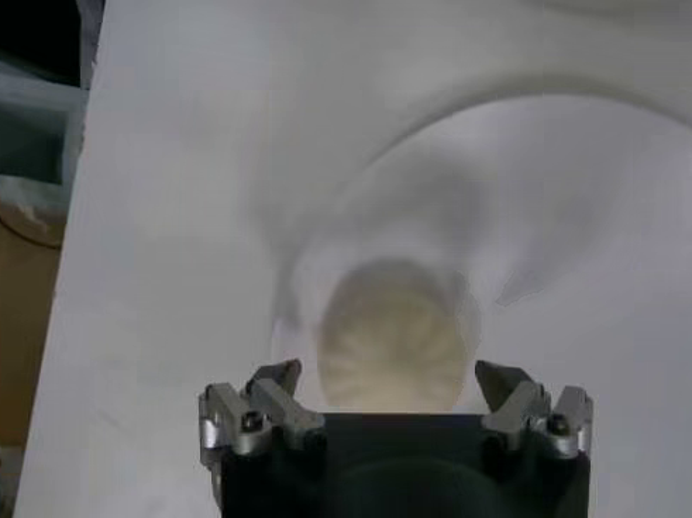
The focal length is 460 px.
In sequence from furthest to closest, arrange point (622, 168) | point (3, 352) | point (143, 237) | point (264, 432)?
point (3, 352) → point (143, 237) → point (622, 168) → point (264, 432)

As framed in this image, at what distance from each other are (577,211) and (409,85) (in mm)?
123

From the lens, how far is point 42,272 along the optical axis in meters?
1.046

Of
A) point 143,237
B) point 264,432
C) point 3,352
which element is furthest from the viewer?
point 3,352

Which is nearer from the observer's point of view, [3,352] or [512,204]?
[512,204]

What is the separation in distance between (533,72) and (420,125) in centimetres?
7.4

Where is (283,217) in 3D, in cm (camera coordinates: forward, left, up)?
(27.6, 3.6, 2.5)

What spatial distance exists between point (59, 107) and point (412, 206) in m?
0.759

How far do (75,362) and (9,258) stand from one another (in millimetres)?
971

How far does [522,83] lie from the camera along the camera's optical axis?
268 mm

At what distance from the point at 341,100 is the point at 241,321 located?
5.67 inches

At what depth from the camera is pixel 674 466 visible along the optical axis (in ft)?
0.853

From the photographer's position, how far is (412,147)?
0.829 feet

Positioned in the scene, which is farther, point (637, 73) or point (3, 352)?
point (3, 352)

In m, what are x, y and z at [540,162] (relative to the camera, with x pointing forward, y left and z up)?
(0.255, -0.110, 0.054)

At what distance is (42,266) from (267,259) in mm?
990

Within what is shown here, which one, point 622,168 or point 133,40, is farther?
point 133,40

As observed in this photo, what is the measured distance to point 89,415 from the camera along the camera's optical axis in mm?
280

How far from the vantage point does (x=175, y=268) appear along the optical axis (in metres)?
0.279

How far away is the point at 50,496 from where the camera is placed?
0.281 m

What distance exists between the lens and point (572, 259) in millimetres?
262

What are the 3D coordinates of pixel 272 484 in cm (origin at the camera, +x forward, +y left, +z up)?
(13.2, 2.1, -6.5)

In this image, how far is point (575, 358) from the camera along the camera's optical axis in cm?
26.3
